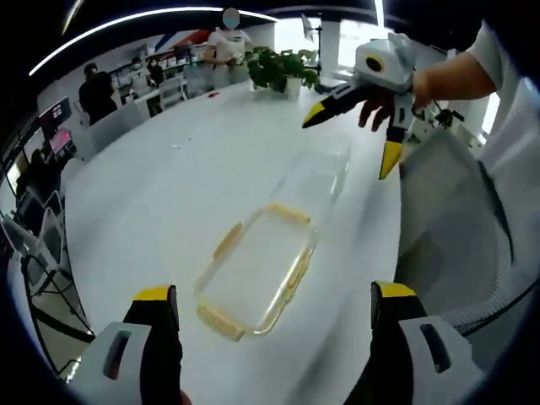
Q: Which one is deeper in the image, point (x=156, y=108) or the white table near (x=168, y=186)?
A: Point (x=156, y=108).
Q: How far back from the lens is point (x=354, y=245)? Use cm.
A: 24.6 centimetres.
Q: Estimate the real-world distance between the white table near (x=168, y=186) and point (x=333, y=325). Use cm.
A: 39.5 centimetres.
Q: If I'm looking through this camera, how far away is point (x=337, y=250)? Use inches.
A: 9.5 inches.
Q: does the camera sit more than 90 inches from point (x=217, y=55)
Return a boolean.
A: False
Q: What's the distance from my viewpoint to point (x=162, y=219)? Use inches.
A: 11.0 inches.
